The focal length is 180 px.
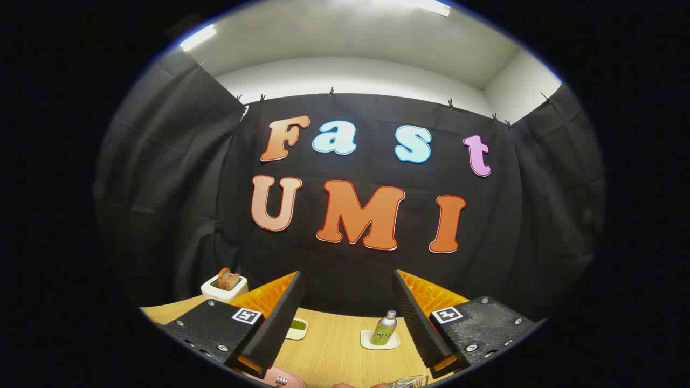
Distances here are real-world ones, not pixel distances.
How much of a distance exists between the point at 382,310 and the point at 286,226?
2.221ft

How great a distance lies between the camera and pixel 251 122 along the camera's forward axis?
941mm

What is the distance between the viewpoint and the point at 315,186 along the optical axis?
0.821 meters

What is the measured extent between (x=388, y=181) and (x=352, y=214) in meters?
0.237

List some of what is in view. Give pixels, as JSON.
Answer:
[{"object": "light wooden desk", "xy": [333, 350]}, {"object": "round pink plate", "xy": [283, 377]}, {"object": "white square coaster", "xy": [367, 340]}]

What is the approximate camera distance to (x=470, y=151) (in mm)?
746

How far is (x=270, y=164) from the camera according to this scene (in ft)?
2.873

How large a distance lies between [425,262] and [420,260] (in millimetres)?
27

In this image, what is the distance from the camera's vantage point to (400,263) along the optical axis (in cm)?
72.7

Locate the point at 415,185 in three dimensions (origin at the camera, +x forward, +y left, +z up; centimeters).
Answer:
(76.2, -30.1, 8.5)

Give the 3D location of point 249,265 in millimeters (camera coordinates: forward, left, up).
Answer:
(827, 568, -421)

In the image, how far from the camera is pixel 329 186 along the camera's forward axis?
0.808 meters

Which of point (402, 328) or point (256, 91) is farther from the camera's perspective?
point (256, 91)

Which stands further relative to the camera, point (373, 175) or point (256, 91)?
point (256, 91)

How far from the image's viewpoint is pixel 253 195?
0.863 m

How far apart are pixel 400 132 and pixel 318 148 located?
0.424 m

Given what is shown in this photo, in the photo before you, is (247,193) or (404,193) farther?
(247,193)

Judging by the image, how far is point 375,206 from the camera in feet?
2.523
